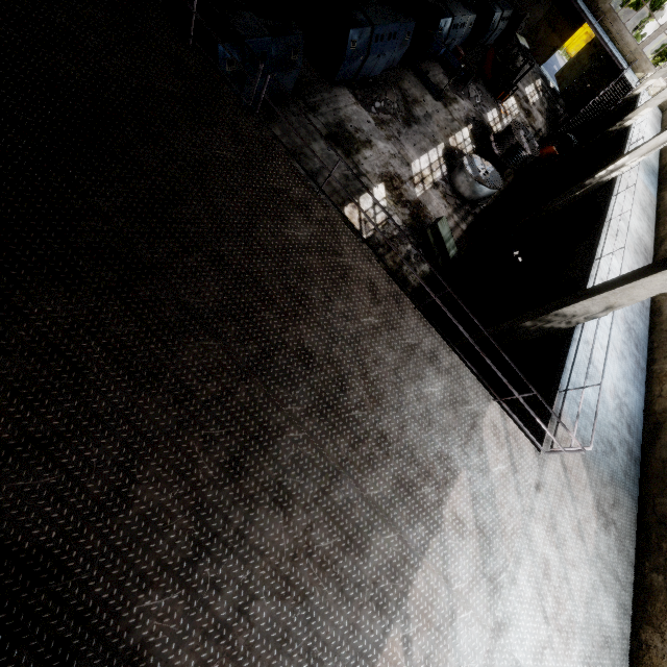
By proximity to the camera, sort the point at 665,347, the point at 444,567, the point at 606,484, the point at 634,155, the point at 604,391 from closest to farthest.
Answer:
the point at 444,567 < the point at 606,484 < the point at 604,391 < the point at 665,347 < the point at 634,155

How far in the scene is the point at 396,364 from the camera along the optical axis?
4.34 metres

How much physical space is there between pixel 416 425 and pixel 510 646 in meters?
2.61

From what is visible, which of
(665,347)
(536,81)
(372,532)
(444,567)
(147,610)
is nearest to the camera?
(147,610)

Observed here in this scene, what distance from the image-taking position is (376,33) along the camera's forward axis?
12445 millimetres

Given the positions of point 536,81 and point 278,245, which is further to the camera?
point 536,81

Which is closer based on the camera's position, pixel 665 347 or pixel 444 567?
pixel 444 567

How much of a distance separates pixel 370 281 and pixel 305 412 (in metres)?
2.05

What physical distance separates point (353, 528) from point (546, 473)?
11.5 ft

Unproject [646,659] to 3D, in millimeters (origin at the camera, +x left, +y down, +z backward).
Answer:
(-4226, 4395, -4500)

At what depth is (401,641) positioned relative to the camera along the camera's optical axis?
321 cm

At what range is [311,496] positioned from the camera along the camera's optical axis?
10.7ft

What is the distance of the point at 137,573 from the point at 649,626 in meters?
6.77

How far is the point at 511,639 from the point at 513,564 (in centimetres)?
74

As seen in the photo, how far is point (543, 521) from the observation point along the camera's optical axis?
4.70 m

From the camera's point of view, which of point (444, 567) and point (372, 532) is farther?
point (444, 567)

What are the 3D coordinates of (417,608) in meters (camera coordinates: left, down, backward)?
(-0.85, 2.80, -3.40)

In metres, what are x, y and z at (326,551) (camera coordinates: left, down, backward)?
(0.06, 2.06, -3.15)

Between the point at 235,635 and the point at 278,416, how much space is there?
1.72 meters

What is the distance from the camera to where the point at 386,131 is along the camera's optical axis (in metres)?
13.5

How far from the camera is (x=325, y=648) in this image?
288 cm

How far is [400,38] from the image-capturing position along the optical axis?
14008 mm

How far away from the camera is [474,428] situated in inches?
183
